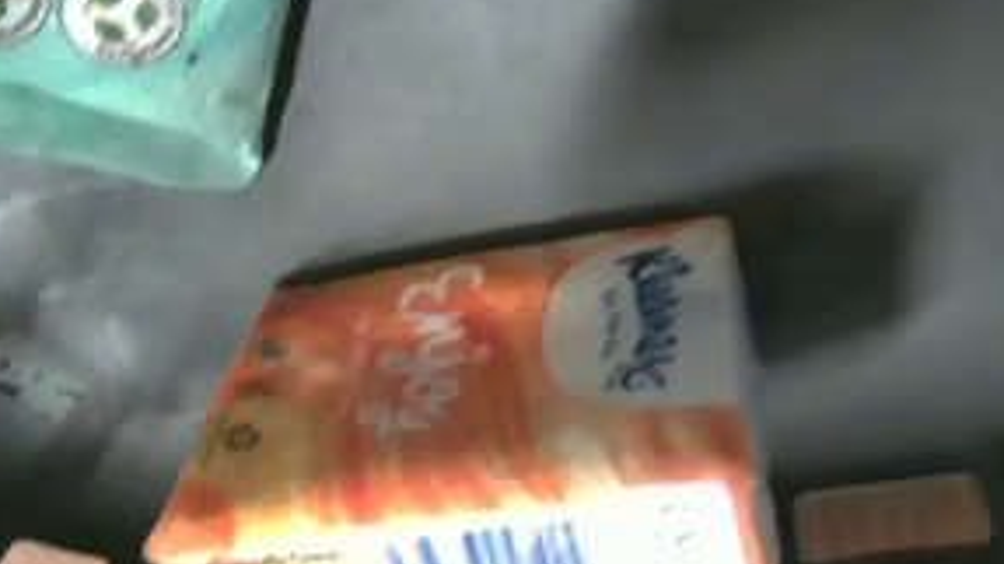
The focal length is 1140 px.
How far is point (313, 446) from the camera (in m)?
0.146
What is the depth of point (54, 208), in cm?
17.4
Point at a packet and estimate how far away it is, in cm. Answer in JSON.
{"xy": [477, 467], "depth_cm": 13.6}
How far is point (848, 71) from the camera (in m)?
0.148
